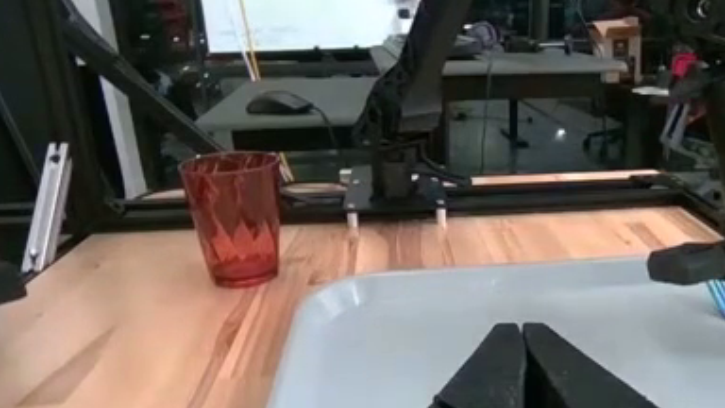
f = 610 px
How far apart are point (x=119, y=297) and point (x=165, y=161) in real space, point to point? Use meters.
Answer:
The distance is about 3.14 m.
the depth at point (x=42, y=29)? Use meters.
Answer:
Somewhere near 0.65 m.
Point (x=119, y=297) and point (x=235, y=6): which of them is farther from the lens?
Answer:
Point (x=235, y=6).
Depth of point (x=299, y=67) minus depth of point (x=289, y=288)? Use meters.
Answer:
2.24 m farther.
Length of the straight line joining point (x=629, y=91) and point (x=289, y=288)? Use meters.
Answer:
About 2.07 m.
